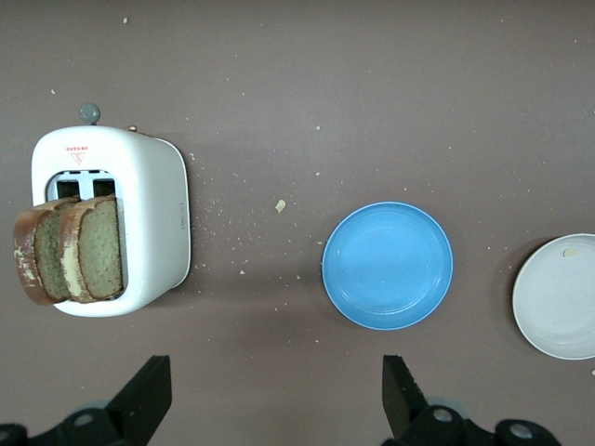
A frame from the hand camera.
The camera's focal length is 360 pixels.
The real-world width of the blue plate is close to 19.7cm.
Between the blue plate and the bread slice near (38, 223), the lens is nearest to the bread slice.
